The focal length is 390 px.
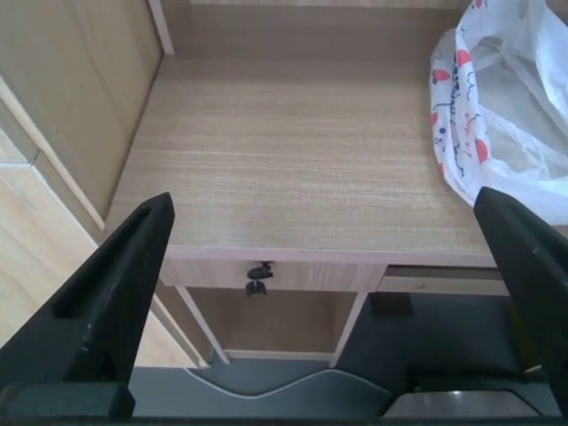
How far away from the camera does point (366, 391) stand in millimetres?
971

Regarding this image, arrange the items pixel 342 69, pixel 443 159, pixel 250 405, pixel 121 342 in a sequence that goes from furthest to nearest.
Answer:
pixel 250 405 → pixel 342 69 → pixel 443 159 → pixel 121 342

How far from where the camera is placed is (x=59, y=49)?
33.5 centimetres

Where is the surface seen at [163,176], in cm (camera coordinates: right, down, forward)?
(-13.7, -4.1, 44.5)

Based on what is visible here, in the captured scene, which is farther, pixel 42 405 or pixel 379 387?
pixel 379 387

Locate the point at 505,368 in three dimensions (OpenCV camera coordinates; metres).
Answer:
(0.584, 0.410, 1.000)

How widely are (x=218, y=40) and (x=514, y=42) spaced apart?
435 mm

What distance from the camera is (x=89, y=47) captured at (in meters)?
0.383

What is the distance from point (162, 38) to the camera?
555 mm

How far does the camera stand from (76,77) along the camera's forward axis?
361 millimetres

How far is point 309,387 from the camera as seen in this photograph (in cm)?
97.5

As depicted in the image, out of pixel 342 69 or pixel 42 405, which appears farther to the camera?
pixel 342 69

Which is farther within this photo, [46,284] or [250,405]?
[250,405]

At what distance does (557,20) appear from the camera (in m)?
0.475

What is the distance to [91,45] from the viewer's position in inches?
15.26

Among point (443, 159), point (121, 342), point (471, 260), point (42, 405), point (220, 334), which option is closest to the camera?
point (42, 405)

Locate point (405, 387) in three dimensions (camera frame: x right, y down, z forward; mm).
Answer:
(310, 447, 975)

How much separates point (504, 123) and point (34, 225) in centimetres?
55.9

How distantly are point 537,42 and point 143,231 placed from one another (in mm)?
565

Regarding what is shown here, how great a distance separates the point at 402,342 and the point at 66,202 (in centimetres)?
92.7

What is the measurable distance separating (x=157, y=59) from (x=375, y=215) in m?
0.388

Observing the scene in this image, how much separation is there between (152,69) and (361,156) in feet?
1.041

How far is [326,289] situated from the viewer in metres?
0.523
